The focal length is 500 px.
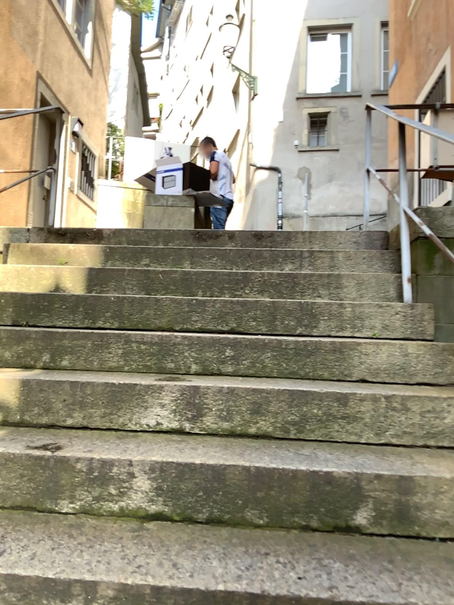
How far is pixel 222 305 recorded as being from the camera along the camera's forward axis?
243cm

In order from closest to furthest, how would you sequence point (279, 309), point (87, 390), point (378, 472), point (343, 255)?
point (378, 472) < point (87, 390) < point (279, 309) < point (343, 255)

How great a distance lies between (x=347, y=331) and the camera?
2.20 metres

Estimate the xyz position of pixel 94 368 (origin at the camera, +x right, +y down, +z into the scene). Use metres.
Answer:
(-0.52, 0.27, 1.97)

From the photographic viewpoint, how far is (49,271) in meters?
2.75

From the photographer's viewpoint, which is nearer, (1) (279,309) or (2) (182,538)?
(2) (182,538)

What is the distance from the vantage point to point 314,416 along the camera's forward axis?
5.44 feet

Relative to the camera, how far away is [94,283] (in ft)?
8.57

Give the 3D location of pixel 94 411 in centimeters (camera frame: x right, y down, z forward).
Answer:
(-46, 38, 171)

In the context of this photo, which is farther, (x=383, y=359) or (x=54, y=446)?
(x=383, y=359)

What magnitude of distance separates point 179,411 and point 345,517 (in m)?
0.63

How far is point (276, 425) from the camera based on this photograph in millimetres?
1656

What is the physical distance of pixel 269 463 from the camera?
53.5 inches

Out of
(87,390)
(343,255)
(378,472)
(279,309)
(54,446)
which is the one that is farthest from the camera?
(343,255)

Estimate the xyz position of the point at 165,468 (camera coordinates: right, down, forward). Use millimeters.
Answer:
(-171, 458, 1374)

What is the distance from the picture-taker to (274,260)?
2.87m

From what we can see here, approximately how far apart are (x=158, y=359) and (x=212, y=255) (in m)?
1.07

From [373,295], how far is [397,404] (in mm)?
919

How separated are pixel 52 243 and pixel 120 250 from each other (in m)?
0.49

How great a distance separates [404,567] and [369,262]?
1868 millimetres

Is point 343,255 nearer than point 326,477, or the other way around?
point 326,477

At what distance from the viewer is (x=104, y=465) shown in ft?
4.56

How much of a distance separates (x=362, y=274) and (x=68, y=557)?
6.59ft
